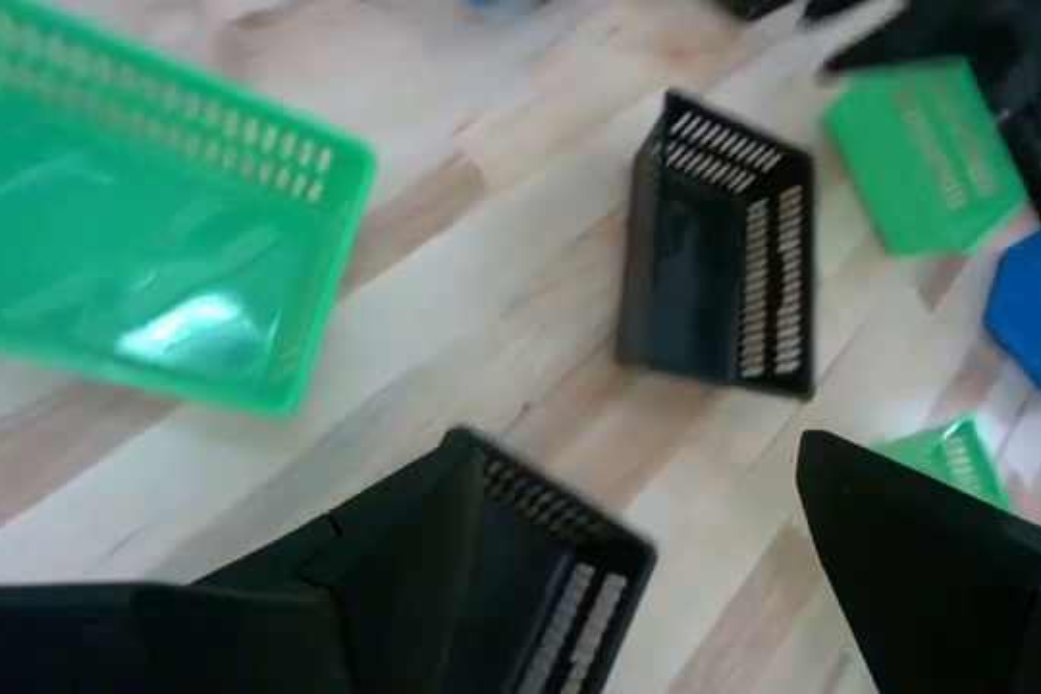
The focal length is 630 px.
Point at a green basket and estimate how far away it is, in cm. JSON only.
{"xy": [162, 199], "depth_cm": 26.1}
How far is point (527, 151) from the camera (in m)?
0.350
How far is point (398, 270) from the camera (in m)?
0.304
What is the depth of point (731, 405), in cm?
38.9
